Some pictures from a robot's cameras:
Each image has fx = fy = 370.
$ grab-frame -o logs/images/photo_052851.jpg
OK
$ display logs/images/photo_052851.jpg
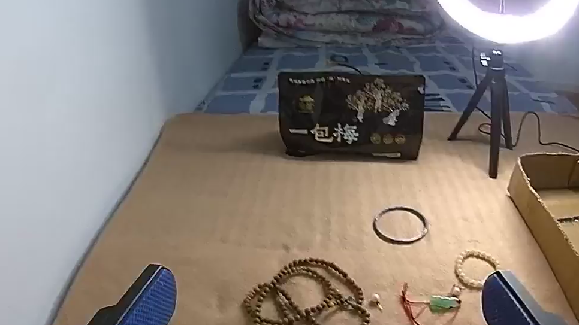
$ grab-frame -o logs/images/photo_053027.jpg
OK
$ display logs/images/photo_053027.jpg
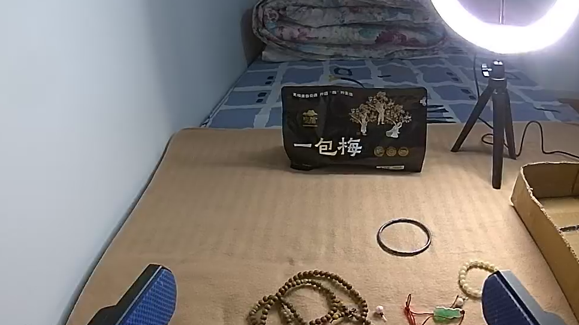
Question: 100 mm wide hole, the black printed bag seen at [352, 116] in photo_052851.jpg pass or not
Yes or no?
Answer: No

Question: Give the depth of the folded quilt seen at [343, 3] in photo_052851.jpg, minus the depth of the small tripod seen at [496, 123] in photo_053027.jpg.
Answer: 647 mm

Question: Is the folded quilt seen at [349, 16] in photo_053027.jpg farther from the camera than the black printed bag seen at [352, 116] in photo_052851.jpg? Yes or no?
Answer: Yes

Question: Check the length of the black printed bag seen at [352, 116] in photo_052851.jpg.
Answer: ~237 mm

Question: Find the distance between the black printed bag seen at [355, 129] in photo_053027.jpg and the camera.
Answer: ~599 mm

